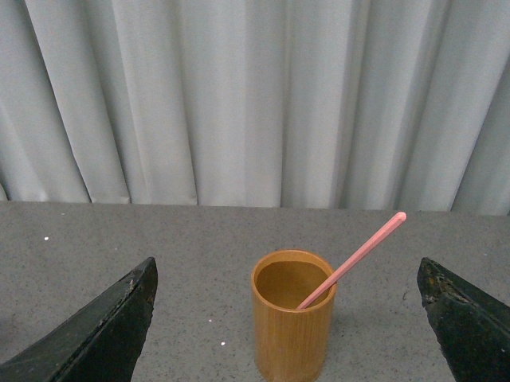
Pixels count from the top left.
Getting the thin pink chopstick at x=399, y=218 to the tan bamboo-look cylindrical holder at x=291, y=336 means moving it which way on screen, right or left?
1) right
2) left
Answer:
2
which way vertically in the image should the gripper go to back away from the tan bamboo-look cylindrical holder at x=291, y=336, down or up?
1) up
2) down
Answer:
1
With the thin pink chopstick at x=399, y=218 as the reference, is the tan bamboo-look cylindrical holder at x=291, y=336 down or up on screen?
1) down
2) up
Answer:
1
